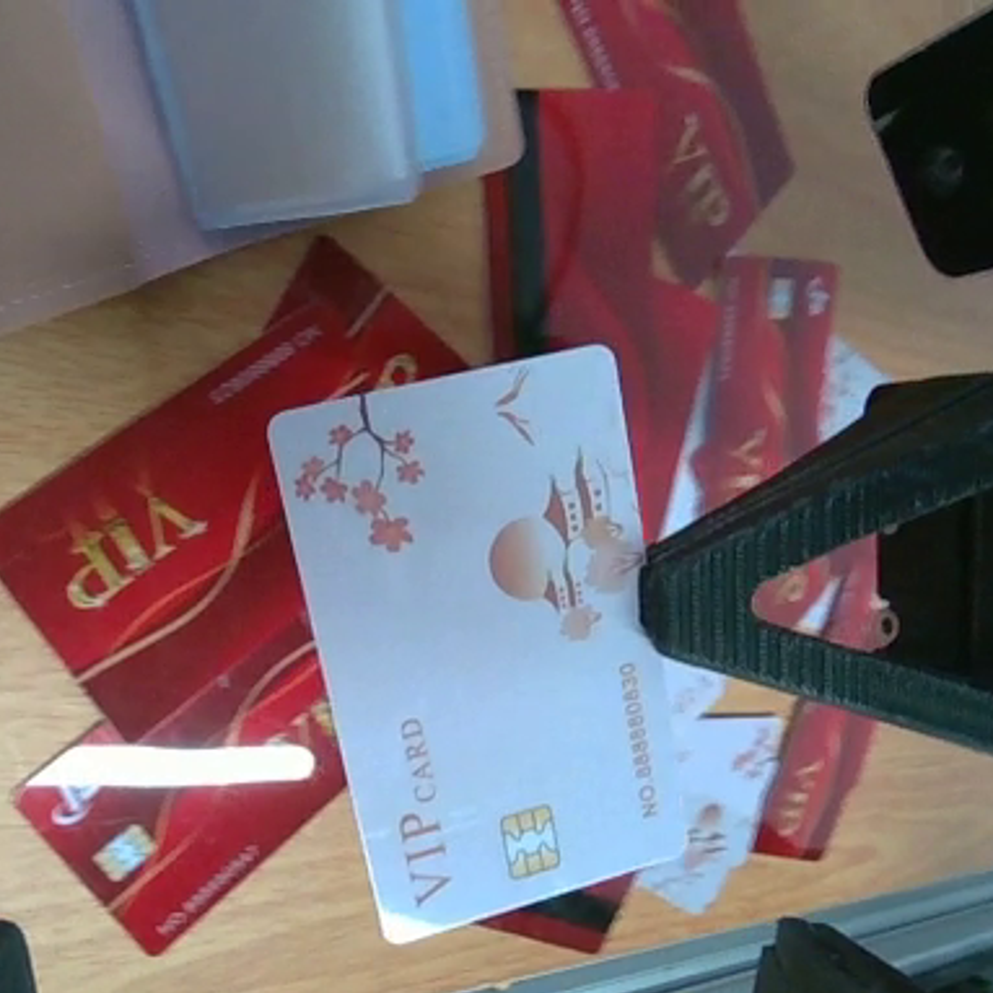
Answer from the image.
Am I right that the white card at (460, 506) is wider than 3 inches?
no
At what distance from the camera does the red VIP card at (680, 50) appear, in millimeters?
~246 millimeters
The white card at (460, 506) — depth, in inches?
~6.0 inches
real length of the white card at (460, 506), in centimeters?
~8.3 centimeters
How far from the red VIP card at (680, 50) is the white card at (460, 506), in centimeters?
~16.5 centimeters
